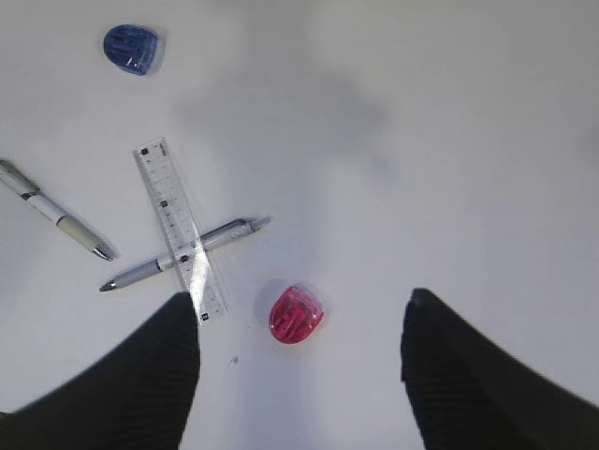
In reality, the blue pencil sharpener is 4.2 cm wide.
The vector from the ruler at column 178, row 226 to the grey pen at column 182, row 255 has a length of 2.5 cm.
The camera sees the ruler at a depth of 38.7 cm.
